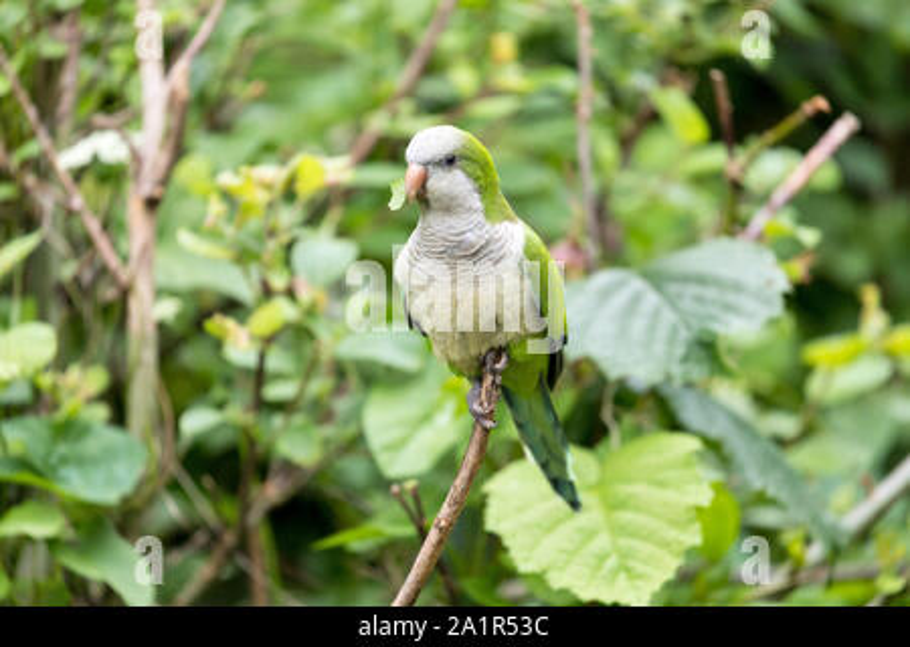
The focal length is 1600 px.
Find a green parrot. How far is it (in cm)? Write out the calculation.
Position in the image: (484, 292)
Endpoints: (423, 130), (573, 506)
Size in pixels = √((573 - 423)² + (506 - 130)²) = 405 px
True size ≈ 25.1 cm
Depth = focal length · true size / size in pixels = 1600 · 25.1 / 405 = 99.2 cm
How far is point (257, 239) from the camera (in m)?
1.232
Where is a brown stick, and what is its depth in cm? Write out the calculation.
Position in the image: (456, 490)
Endpoints: (409, 605), (504, 352)
Size in pixels = √((504 - 409)² + (605 - 352)²) = 270 px
True size ≈ 15.7 cm
Depth = focal length · true size / size in pixels = 1600 · 15.7 / 270 = 93.0 cm
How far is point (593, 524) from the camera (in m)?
1.118
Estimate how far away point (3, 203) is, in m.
1.320
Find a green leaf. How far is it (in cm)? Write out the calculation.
Position in the image: (607, 520)
Endpoints: (502, 538), (710, 496)
Size in pixels = √((710 - 502)² + (538 - 496)²) = 212 px
True size ≈ 14.8 cm
Depth = focal length · true size / size in pixels = 1600 · 14.8 / 212 = 111.7 cm
